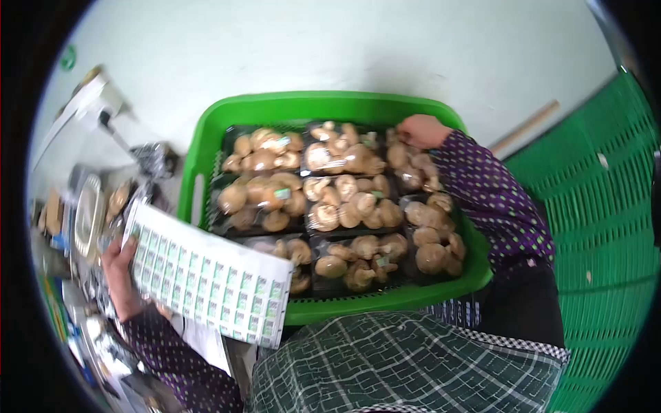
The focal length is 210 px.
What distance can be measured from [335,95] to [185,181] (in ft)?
1.11

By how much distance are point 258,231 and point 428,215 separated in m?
0.33

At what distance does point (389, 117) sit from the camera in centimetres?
47.4

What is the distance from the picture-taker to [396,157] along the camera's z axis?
0.47 meters

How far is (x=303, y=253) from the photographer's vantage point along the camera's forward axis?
369mm

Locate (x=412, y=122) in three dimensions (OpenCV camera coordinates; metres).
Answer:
(0.130, -0.156, 0.391)

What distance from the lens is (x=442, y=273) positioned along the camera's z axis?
0.38m

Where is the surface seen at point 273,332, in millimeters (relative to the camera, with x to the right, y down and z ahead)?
(-99, 176, 229)

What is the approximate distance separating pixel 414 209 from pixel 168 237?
1.435 feet

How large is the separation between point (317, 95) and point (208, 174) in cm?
27.8

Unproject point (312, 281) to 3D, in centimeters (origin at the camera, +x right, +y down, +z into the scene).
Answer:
(-6.5, 15.0, 36.6)

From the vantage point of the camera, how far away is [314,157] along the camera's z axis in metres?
0.42

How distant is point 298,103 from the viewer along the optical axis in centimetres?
44.0

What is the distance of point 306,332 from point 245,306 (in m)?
0.10

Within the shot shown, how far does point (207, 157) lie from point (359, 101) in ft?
1.18

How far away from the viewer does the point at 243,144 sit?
423 millimetres

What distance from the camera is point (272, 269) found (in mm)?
252

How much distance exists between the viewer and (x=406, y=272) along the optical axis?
1.419ft
